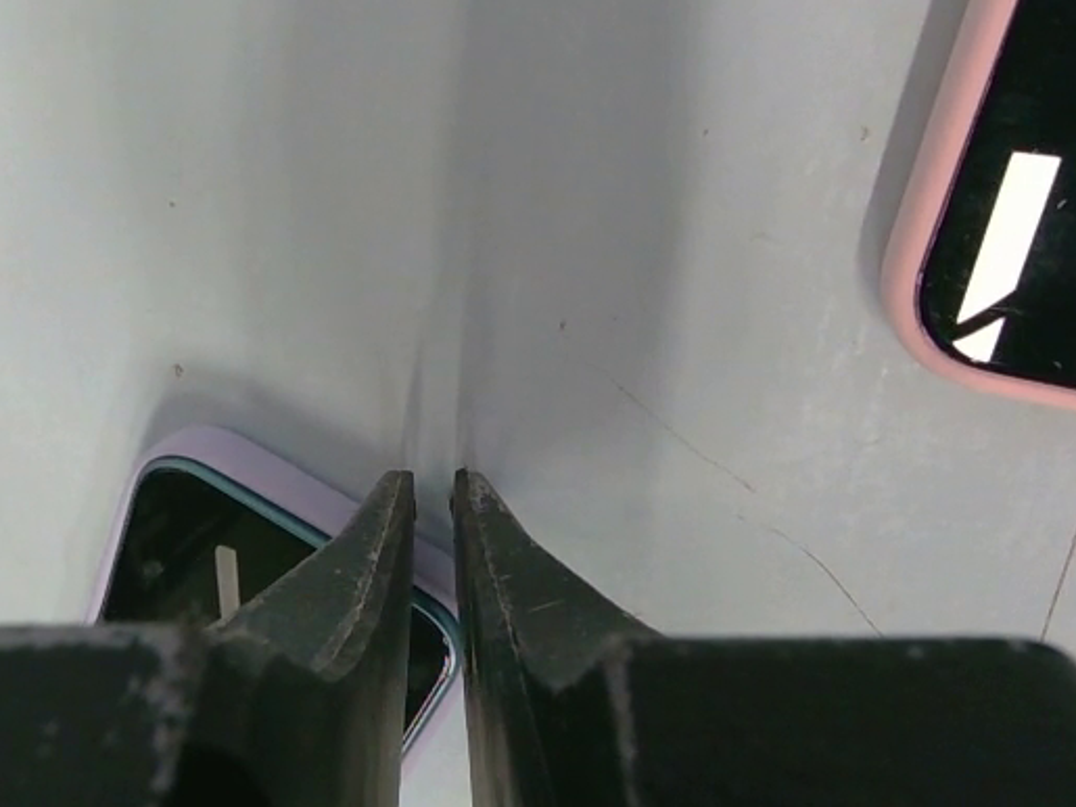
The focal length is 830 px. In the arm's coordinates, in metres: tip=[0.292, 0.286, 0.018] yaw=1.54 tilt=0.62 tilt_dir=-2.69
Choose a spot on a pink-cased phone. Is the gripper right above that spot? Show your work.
Pink-cased phone: pixel (957, 366)
Going straight down, the gripper lands at: (441, 470)
Gap right in the image ~ 0.078 m
Gap up in the image ~ 0.030 m
Image right, in the arm's axes = (cos(yaw), sin(yaw)) = (cos(1.54), sin(1.54)) = (0.031, 1.000)
Image up, in the arm's axes = (-sin(yaw), cos(yaw)) = (-1.000, 0.031)
Move = gap right * image right + gap up * image up = 0.078 * (0.031, 1.000) + 0.030 * (-1.000, 0.031) = (-0.028, 0.079) m
Goal = tip + move = (0.292, 0.286) + (-0.028, 0.079) = (0.264, 0.365) m
Length of the move = sqrt((-0.028)**2 + 0.079**2) = 0.084 m
Lined up (within 0.02 m)? 0.084 >= 0.02, so no
